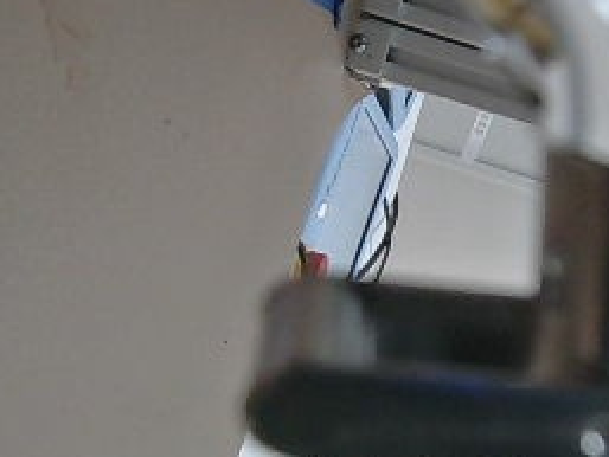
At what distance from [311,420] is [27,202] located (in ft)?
0.851

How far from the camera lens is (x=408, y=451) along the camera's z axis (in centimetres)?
12.6

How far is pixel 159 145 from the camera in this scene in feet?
1.466

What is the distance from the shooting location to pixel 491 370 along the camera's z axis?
144 mm

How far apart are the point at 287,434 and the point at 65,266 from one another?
0.950 ft

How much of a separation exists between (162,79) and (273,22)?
0.104 m

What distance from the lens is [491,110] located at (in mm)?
593

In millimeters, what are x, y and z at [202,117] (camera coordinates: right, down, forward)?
(-42, -46, 478)

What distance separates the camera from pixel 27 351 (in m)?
0.395

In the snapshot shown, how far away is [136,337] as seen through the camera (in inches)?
18.87

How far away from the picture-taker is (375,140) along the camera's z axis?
104.6 centimetres

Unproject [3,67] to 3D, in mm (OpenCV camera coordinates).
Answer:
(-86, -45, 336)

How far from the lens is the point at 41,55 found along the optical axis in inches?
13.91

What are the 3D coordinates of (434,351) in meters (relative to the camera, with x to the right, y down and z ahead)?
(0.017, 0.016, 0.146)

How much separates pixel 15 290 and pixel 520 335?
26.5 centimetres

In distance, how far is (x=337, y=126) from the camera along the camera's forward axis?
2.138 ft
